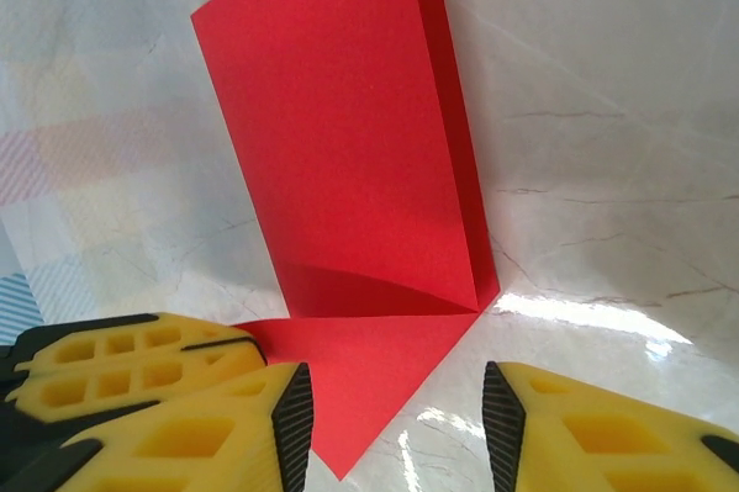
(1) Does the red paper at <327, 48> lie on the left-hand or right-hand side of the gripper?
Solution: left
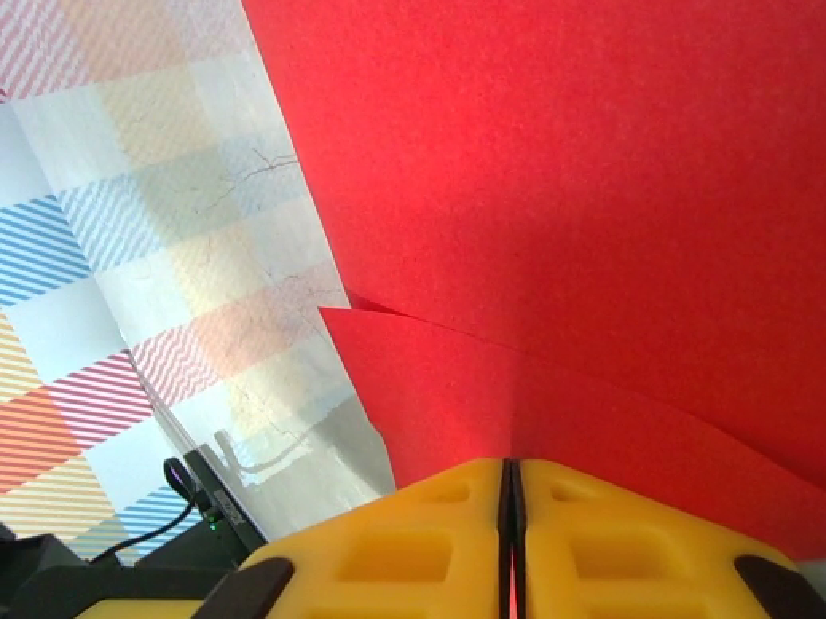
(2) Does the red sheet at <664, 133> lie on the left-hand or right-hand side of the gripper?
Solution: right
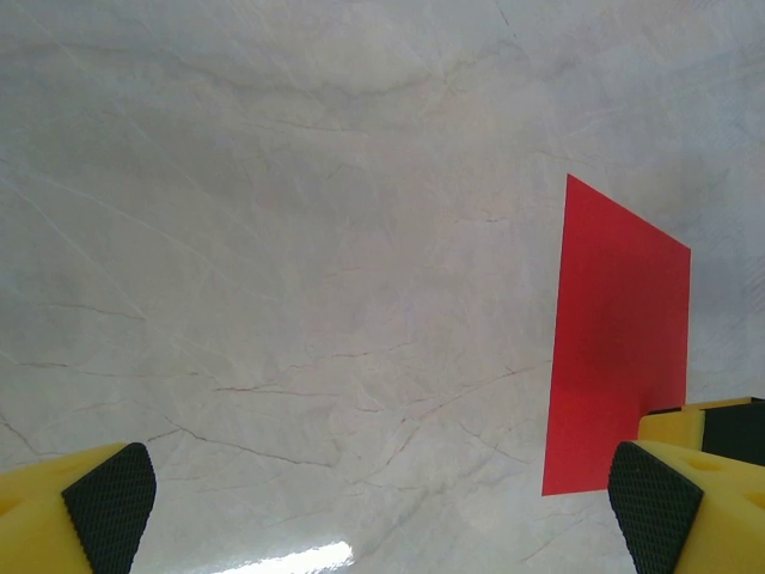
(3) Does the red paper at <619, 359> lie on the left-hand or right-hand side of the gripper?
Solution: right
